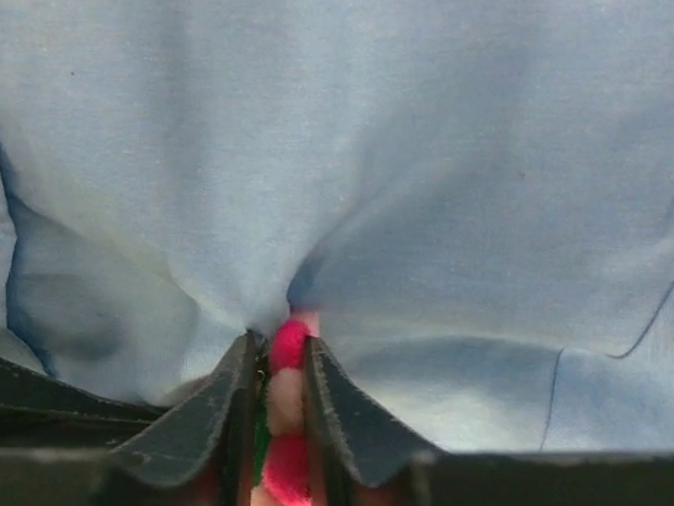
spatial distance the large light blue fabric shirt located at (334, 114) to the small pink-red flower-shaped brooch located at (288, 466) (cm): 8
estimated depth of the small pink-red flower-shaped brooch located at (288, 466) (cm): 13
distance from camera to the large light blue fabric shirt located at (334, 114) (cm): 13
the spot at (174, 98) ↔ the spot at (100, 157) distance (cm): 3
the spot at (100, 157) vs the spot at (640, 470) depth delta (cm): 11
